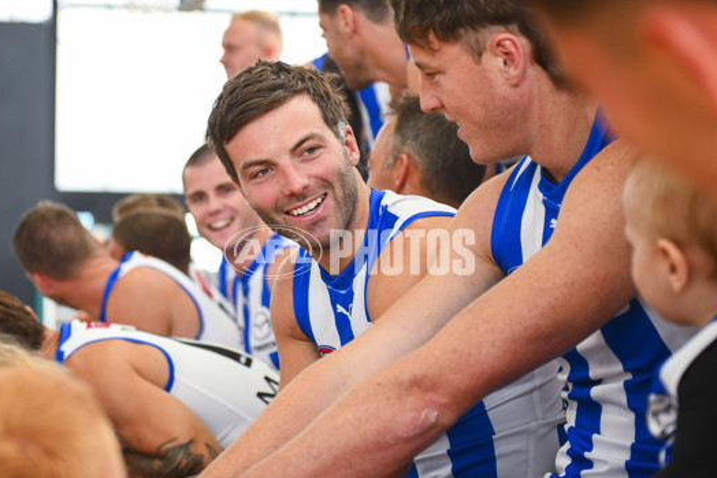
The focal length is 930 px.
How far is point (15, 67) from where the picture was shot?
42.9 feet

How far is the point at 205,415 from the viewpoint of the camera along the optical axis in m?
3.61

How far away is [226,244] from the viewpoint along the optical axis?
5.35 meters

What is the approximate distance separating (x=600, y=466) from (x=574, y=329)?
0.41m

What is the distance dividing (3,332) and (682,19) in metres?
3.21

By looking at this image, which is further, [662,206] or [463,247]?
[463,247]

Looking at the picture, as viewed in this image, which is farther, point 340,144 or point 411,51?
point 340,144

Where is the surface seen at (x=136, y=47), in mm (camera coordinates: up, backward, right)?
(2805, -13673, -3256)

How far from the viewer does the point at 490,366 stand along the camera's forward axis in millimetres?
1650

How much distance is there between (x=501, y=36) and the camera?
2.03 metres

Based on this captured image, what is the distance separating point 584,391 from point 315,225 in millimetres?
1023

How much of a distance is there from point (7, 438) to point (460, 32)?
4.59 ft

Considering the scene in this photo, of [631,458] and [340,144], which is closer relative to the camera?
[631,458]

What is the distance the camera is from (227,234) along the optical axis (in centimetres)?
527

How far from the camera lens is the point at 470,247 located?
2193mm

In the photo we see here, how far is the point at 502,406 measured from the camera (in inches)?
96.7

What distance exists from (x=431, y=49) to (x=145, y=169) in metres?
11.9

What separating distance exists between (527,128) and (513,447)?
2.93 feet

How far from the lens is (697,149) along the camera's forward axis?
659 millimetres

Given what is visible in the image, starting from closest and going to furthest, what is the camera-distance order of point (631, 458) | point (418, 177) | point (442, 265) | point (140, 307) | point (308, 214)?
1. point (631, 458)
2. point (442, 265)
3. point (308, 214)
4. point (418, 177)
5. point (140, 307)

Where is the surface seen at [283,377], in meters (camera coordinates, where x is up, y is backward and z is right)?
(-0.43, -2.89, -0.23)

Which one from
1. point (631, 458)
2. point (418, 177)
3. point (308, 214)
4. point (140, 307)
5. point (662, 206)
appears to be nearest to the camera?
point (662, 206)

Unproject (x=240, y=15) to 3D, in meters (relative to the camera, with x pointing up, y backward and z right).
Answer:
(1.54, -6.47, -0.82)
